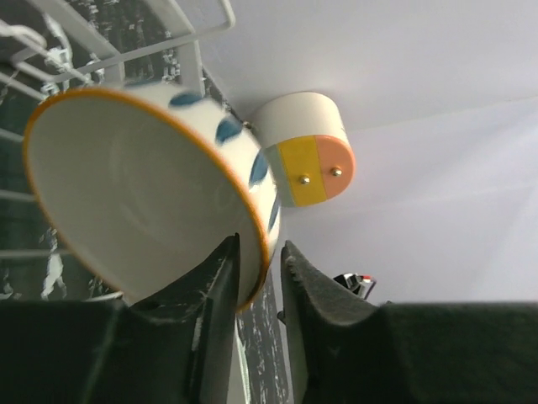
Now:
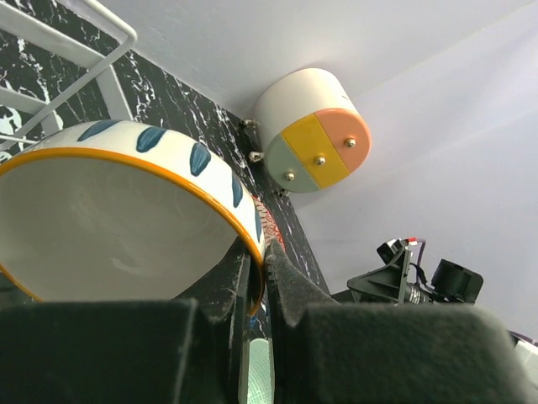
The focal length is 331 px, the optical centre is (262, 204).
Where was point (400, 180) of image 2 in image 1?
[366, 219]
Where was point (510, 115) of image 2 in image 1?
[472, 189]
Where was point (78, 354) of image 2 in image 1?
on the gripper
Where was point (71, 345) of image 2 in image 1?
on the gripper
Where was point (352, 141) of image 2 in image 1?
[338, 172]
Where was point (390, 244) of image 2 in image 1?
[346, 277]
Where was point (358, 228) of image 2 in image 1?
[317, 252]
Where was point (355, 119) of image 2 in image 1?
[347, 152]
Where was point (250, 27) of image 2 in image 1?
[283, 39]
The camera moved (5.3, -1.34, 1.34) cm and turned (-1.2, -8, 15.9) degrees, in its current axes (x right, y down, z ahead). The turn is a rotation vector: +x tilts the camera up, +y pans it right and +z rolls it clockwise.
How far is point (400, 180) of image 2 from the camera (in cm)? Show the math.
In image 1: (366, 219)
Lens distortion: small
With the camera's turn undone = (366, 219) rotated by (1.2, 8, -15.9) degrees = (418, 175)
Disparity in x = 418 − 400 = 18 px
Pixels from centre = 418 − 262 = 156 px
Depth = (focal length × move right − pixels from centre × move ahead) ÷ disparity = (331 × 5.3 − 156 × 1.34) ÷ 18 = (1754.3 − 209.04) ÷ 18 = 1545.26 ÷ 18 = 85.8 cm
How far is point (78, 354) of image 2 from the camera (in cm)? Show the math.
In image 1: it moves with the camera, so can't triangulate
Estimated depth ≈ 3.1 cm
